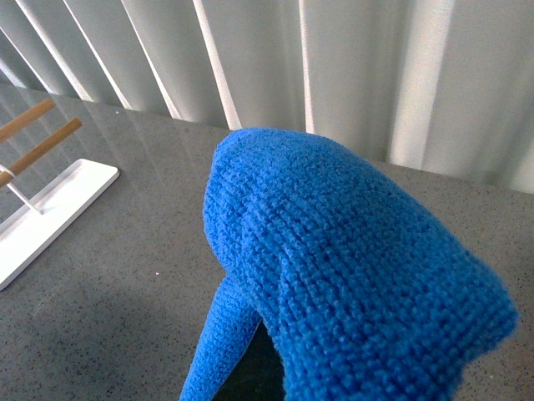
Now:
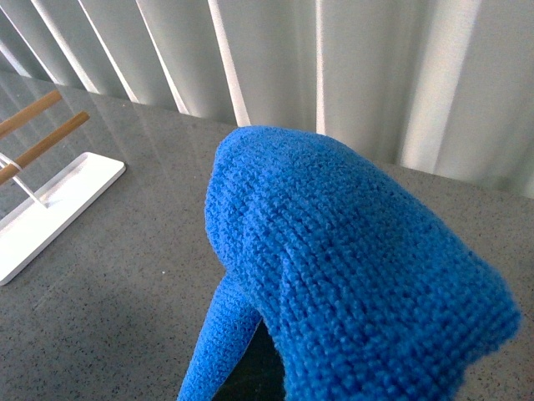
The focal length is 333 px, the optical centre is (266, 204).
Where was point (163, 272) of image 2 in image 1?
[157, 273]
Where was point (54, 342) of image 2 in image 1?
[50, 345]
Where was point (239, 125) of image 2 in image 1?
[232, 128]
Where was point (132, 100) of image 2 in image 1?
[125, 107]
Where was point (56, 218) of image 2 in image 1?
[51, 224]
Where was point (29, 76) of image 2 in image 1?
[24, 86]
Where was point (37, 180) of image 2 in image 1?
[32, 188]
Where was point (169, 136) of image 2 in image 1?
[162, 141]
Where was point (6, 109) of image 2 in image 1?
[1, 118]
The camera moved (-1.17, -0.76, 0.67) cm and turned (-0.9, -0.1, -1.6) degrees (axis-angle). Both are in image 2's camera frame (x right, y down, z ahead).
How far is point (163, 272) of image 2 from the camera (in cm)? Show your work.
Same point in image 1: (157, 273)
Lens distortion: small
With the camera's turn undone = (157, 273) rotated by (0.9, 0.1, 1.6) degrees = (156, 264)
Parallax in y = 264 - 272 = -8 px, too small to triangulate
Depth by eye: about 42.9 cm
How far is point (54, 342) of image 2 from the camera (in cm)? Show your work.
Same point in image 1: (50, 345)
Lens distortion: small
With the camera's turn undone = (50, 345) rotated by (0.9, 0.1, 1.6) degrees = (48, 333)
Parallax in y = 333 - 342 = -9 px, too small to triangulate
Depth by eye: about 38.4 cm
